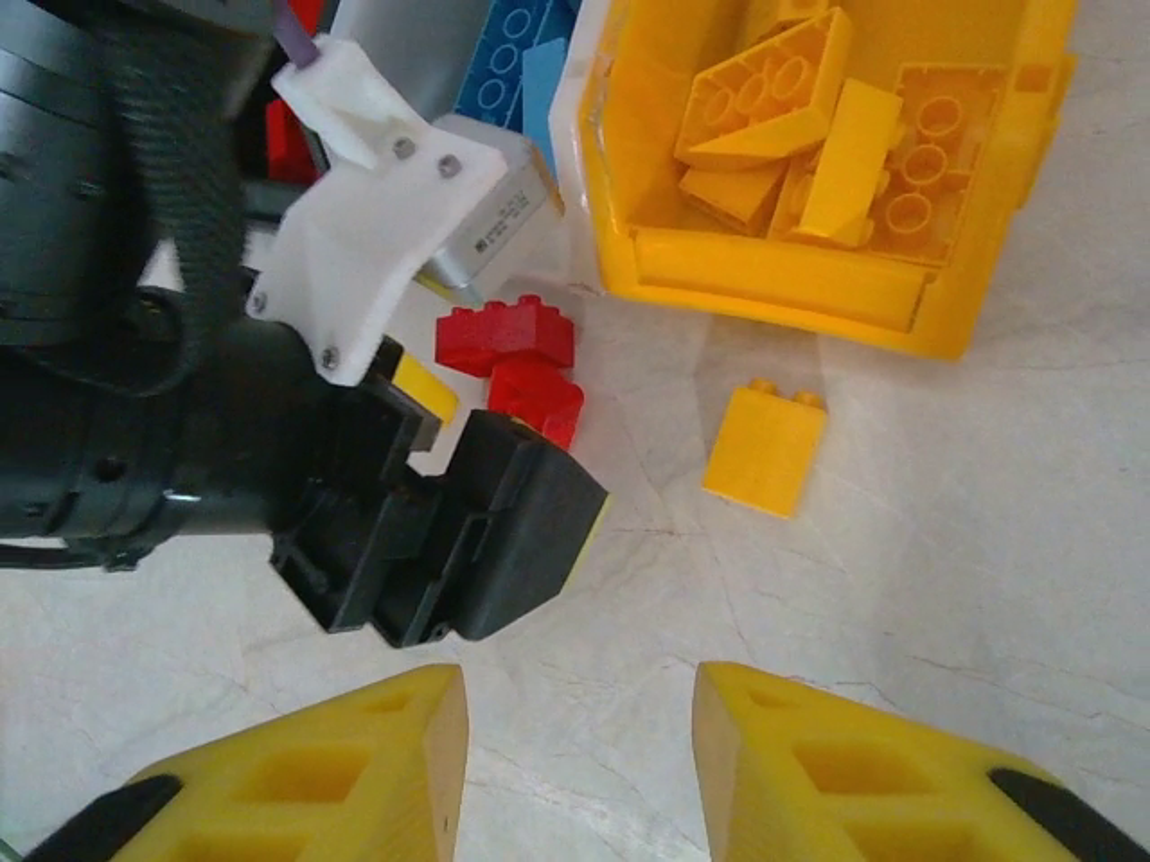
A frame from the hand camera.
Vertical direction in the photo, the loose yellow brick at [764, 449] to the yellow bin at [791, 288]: up.
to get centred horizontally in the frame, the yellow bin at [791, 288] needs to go left.
